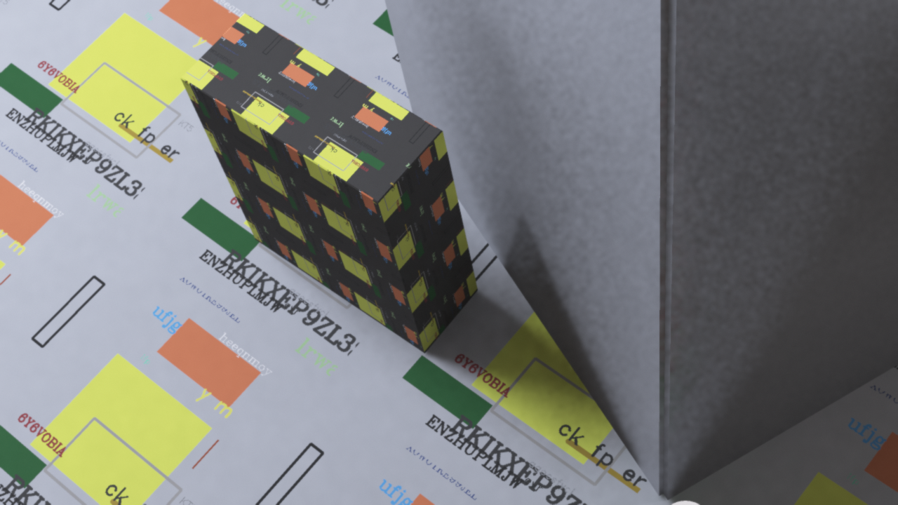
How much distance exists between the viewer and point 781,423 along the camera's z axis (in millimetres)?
1046

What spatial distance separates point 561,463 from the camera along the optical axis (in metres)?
1.072

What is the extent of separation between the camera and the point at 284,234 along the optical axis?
1.129 meters

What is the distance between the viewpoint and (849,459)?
1048 millimetres

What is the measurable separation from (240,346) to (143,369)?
0.076 m

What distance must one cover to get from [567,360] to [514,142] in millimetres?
245

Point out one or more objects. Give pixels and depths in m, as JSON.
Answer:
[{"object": "box", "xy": [337, 179], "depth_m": 0.954}]

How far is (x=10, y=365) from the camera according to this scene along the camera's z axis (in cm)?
116.5

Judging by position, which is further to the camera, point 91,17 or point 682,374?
point 91,17

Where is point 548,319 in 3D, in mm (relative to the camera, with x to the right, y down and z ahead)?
(72, 49, 1099)

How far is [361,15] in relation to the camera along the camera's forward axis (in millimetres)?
1292

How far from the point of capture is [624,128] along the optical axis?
2.298ft

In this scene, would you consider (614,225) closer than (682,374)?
Yes

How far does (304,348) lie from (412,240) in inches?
7.03

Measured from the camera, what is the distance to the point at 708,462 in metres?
1.030

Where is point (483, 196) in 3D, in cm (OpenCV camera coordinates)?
(2.5, -4.1, 109.1)

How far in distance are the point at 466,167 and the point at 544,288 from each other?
10.8 centimetres

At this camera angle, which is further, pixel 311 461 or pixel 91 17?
pixel 91 17
